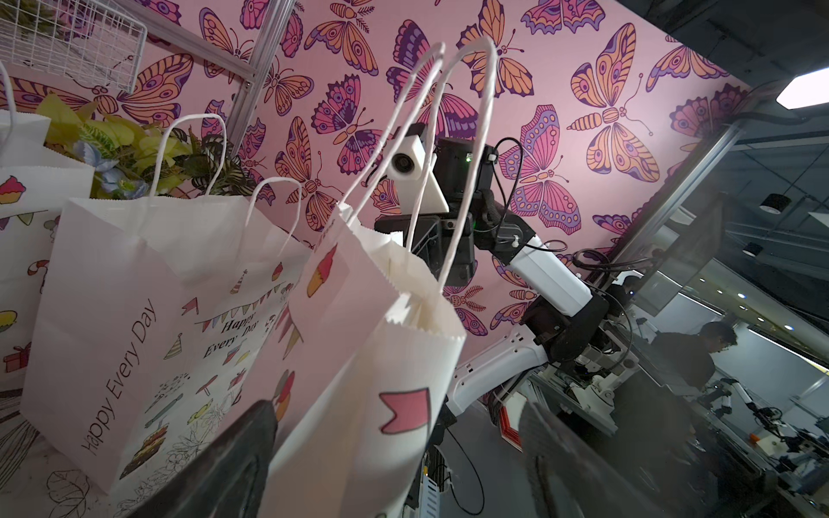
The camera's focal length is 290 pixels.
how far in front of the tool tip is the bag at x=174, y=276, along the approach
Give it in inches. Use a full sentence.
Depth-wise, along the approach, the bag at x=174, y=276 lies in front of the fingers by 6.2 in.

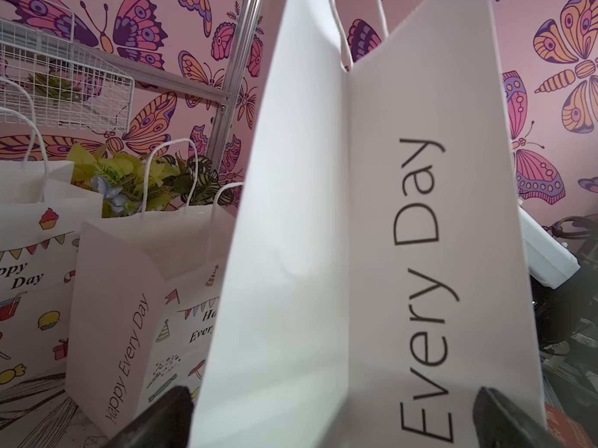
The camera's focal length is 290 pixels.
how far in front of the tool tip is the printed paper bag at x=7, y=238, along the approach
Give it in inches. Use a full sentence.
Depth-wise, along the approach, the printed paper bag at x=7, y=238 lies in front of the fingers by 8.9 in.

